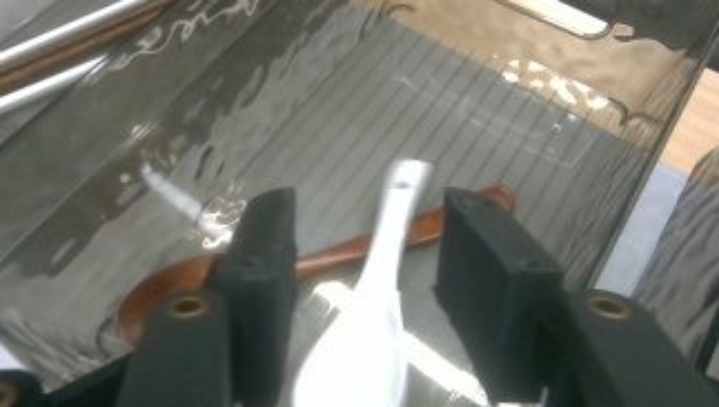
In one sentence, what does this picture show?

A dark two-fingered gripper is positioned around a white spoon above a clear container, with a brown spoon lying behind it.

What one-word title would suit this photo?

Spoons

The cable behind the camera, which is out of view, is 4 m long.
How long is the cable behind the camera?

4 m

Could you check if pixel column 508, row 14 is closer to the camera than 500 mm? Reply YES or NO.

YES

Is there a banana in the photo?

No, there isn't.

I want to know how far the white ceramic spoon near column 359, row 354 is from the camera. A rough figure will do. Reply in plain English.

187 mm, roughly.

